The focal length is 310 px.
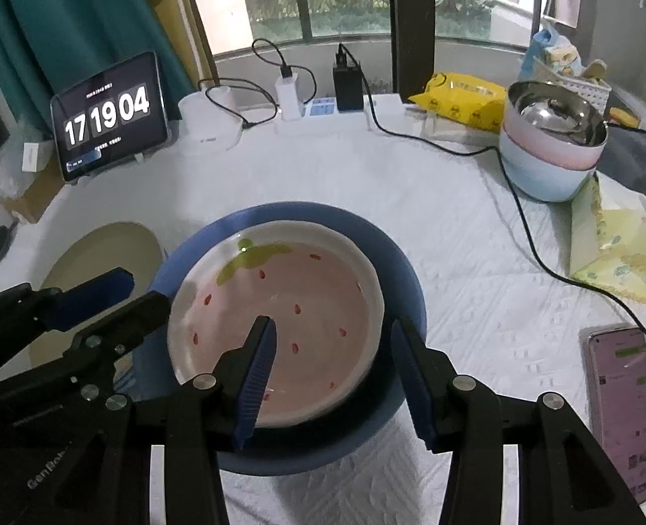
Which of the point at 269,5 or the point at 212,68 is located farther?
the point at 269,5

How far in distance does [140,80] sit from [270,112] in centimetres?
24.3

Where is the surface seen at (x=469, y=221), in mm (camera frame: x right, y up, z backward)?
(146, 40, -283)

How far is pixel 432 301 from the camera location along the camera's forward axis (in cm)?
24.0

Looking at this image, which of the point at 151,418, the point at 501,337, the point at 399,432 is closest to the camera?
the point at 151,418

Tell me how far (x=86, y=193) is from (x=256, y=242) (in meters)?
0.45

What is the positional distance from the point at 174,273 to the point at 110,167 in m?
0.43

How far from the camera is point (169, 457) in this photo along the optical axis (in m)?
0.05

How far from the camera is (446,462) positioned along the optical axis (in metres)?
0.16

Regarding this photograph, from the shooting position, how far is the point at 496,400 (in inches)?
2.63

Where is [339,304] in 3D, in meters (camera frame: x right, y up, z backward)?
(0.010, -0.027, -0.197)

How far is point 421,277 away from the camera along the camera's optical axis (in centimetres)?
25.4

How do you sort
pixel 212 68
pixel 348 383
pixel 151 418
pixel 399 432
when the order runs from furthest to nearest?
1. pixel 212 68
2. pixel 399 432
3. pixel 348 383
4. pixel 151 418

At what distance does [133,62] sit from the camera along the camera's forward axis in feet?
1.23

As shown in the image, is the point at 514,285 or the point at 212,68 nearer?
the point at 514,285

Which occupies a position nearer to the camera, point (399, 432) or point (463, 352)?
point (399, 432)

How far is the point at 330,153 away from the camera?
38.3 centimetres

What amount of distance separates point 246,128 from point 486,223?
0.38 meters

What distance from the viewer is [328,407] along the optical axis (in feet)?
0.41

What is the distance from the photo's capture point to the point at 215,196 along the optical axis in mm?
360

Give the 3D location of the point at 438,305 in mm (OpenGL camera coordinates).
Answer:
(93, -36, -236)

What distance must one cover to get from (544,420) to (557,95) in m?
0.35

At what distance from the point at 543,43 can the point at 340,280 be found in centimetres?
42.6
